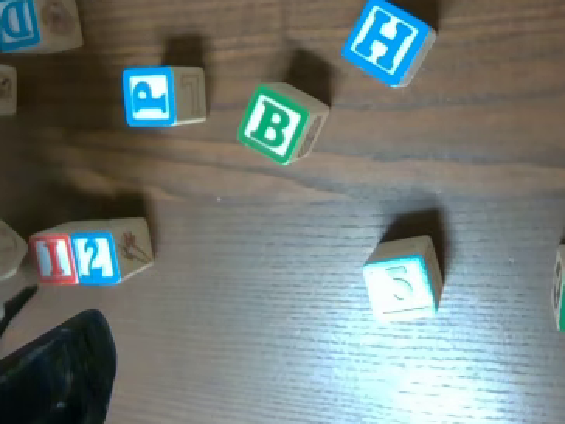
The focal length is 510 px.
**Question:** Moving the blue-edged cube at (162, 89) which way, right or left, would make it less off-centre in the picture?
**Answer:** right

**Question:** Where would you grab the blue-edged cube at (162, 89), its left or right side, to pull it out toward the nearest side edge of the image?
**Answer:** left

